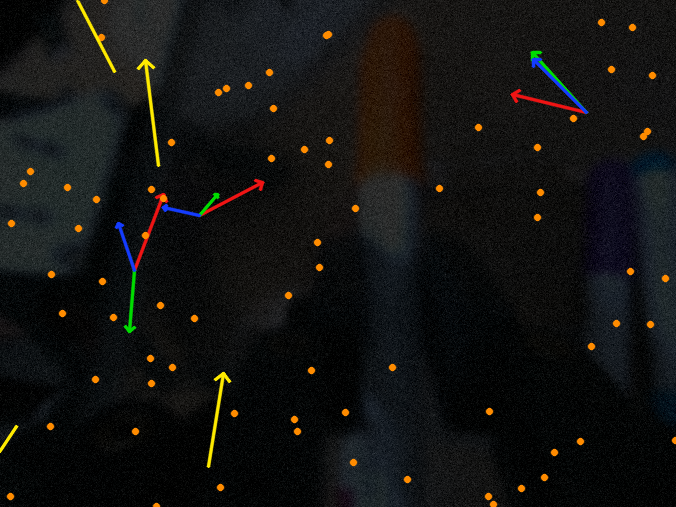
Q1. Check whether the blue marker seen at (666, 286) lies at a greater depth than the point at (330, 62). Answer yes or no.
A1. no

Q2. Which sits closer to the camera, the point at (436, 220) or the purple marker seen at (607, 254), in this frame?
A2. the purple marker seen at (607, 254)

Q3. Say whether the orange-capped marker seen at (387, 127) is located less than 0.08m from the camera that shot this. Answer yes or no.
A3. no

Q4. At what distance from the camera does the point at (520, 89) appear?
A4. 0.217m

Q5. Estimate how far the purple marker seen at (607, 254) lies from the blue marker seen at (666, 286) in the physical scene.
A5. 0.022m

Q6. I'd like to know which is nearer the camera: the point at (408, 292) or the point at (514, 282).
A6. the point at (408, 292)

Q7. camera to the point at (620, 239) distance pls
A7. 0.167m

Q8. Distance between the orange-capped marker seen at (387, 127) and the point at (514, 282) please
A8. 0.116m

